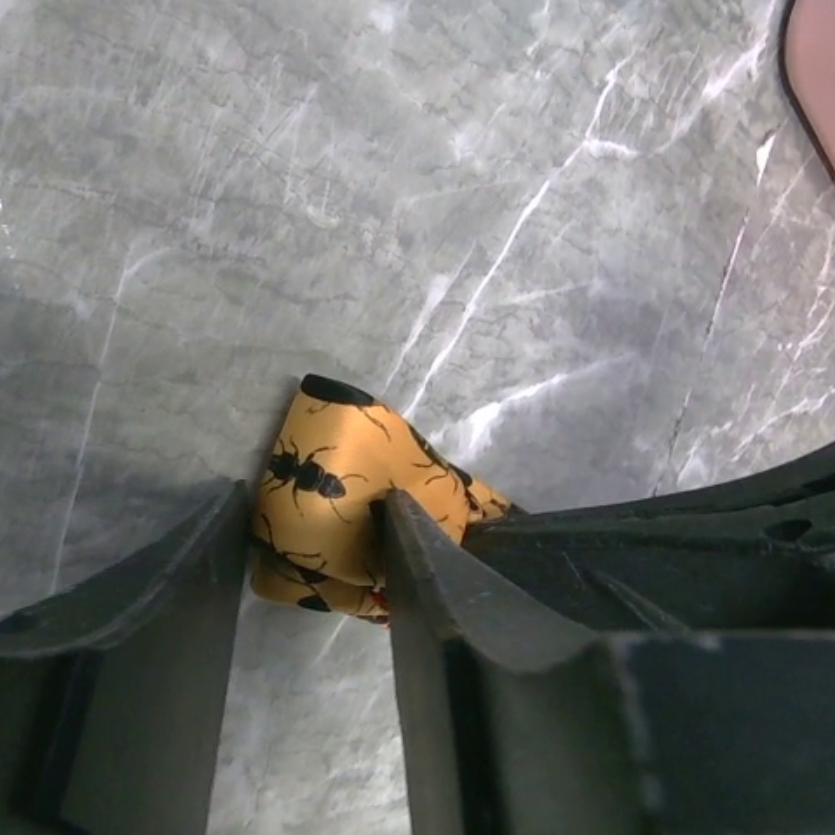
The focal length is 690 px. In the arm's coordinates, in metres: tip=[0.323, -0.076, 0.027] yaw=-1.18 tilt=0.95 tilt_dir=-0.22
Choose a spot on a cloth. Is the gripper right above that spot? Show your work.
Cloth: at (346, 450)
Where the gripper would land: (314, 502)
Offset right in the picture ≈ 0.002 m
Offset up in the picture ≈ 0.012 m
Picture right, in the arm's axes = (cos(yaw), sin(yaw)) = (cos(-1.18), sin(-1.18)) = (0.381, -0.925)
Picture up, in the arm's axes = (-sin(yaw), cos(yaw)) = (0.925, 0.381)
Move = offset right × picture right + offset up × picture up = 0.002 × (0.381, -0.925) + 0.012 × (0.925, 0.381) = (0.012, 0.003) m
Target = tip + move = (0.323, -0.076) + (0.012, 0.003) = (0.335, -0.073) m
Distance to move = √(0.012² + 0.003²) = 0.012 m
Lined up (within 0.02 m)? 0.012 < 0.02, so yes
